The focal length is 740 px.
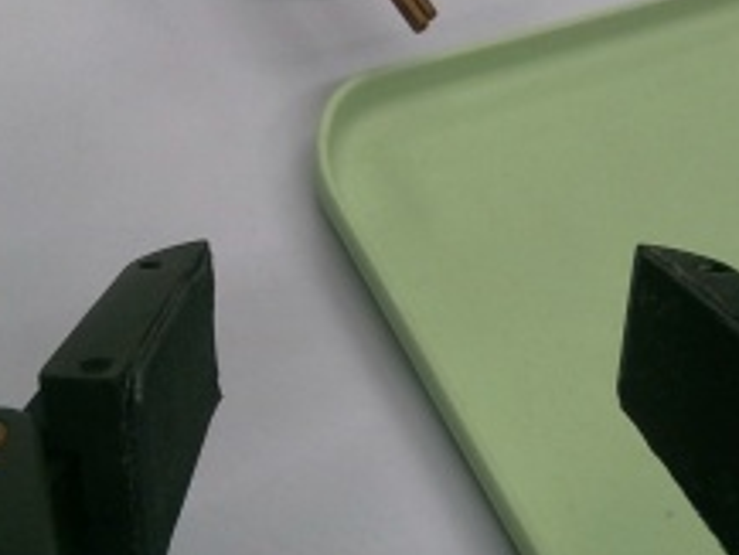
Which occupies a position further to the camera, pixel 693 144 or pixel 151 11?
pixel 693 144

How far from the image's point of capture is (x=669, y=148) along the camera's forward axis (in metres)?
0.249

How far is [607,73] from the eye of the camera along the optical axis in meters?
0.256

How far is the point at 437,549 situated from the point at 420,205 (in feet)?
0.299

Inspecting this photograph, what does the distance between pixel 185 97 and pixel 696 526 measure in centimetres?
17.8

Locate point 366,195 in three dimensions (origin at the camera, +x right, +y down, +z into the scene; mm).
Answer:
(-1, -22, 204)

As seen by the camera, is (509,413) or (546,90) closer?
(509,413)

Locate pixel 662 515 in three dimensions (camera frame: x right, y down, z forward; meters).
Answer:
(0.074, 0.061, 0.188)

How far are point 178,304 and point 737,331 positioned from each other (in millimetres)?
64

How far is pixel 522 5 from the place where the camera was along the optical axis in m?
0.266

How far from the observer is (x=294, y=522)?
0.164 m

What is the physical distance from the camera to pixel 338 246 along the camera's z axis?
0.199 meters

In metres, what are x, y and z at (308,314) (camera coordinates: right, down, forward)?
(-0.016, 0.010, 0.188)

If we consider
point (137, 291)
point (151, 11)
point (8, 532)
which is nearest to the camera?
point (8, 532)

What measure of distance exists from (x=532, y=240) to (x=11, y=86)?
0.149 meters

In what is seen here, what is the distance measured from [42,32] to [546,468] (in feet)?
0.586

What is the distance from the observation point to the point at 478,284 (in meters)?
0.202

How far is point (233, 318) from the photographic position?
0.595 feet

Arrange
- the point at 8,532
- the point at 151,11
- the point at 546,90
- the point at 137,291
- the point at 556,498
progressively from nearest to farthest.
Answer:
the point at 8,532 < the point at 137,291 < the point at 556,498 < the point at 151,11 < the point at 546,90

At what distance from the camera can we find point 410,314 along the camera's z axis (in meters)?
0.192

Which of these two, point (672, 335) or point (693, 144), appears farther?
point (693, 144)

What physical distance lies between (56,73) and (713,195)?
0.673ft

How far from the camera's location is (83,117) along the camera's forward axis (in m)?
0.195
